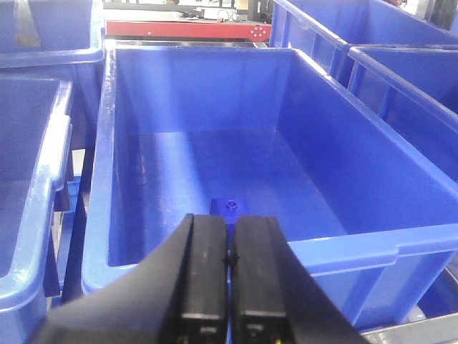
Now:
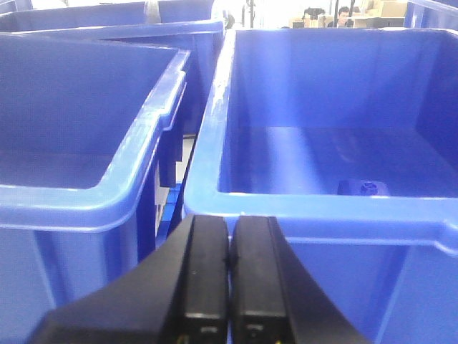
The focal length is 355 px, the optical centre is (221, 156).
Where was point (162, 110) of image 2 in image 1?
[53, 172]
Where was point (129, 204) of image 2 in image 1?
[36, 283]
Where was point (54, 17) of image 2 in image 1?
out of view
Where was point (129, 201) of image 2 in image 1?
[37, 281]
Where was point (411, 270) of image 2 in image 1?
hidden
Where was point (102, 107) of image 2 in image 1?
out of view
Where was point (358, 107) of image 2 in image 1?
[231, 113]
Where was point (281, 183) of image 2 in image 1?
[169, 193]
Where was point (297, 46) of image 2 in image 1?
[175, 64]
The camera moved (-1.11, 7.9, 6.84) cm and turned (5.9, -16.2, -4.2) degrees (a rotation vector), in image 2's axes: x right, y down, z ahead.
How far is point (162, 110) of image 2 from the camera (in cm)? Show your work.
Match in image 1: (53, 172)
Lens distortion: small
Corrected for the turn = (53, 172) rotated by (-5.9, 16.2, 4.2) degrees = (161, 198)
Shift in y = 198 - 110 = 88 px
Pixels from centre = 198 - 156 = 42 px
Depth = (focal length * move down - pixels from centre * move ahead) / shift = (355 * 7.9 - 42 * 6.84) / 88 = (2804.5 - 287.28) / 88 = 2517.22 / 88 = 28.6 cm
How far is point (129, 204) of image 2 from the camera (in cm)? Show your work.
Match in image 1: (36, 283)
Lens distortion: small
Corrected for the turn = (36, 283) rotated by (-5.9, 16.2, 4.2) degrees = (136, 301)
Shift in y = 301 - 204 = 97 px
Pixels from centre = 301 - 156 = 145 px
Depth = (focal length * move down - pixels from centre * move ahead) / shift = (355 * 7.9 - 145 * 6.84) / 97 = (2804.5 - 991.8) / 97 = 1812.7 / 97 = 18.7 cm
